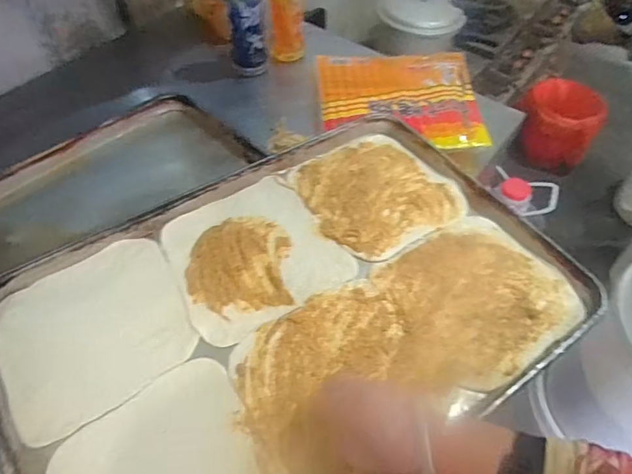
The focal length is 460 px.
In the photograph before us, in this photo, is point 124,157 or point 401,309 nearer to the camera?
point 401,309

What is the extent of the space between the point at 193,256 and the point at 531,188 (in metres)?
0.889

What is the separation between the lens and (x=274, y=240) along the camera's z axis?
56.4 cm

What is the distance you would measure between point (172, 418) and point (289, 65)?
75.3 cm

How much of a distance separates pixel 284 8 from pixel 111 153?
1.358 ft

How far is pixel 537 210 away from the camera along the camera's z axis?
1135 mm

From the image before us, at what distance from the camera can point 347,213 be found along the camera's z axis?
0.600 m

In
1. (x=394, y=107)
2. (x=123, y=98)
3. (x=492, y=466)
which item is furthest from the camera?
(x=123, y=98)

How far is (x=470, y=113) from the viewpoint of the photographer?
801 millimetres

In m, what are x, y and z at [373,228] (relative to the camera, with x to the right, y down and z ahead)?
(0.073, -0.011, 0.588)

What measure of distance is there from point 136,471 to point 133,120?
1.727 ft

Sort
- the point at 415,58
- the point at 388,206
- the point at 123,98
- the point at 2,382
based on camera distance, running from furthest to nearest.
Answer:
the point at 123,98 > the point at 415,58 > the point at 388,206 > the point at 2,382

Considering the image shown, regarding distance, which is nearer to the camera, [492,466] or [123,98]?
[492,466]

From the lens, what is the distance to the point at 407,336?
0.498m

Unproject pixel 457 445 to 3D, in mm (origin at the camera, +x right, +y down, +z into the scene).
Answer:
(100, 148, 327)

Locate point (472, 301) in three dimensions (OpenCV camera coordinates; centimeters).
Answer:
(18.0, 7.4, 52.9)

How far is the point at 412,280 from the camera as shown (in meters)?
0.543

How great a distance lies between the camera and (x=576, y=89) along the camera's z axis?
179.2cm

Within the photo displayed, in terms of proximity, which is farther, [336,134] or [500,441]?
[336,134]

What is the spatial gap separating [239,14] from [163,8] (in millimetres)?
348

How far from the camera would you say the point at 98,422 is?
41.8cm

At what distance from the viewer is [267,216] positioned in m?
0.585

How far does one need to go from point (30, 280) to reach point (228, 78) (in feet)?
1.924
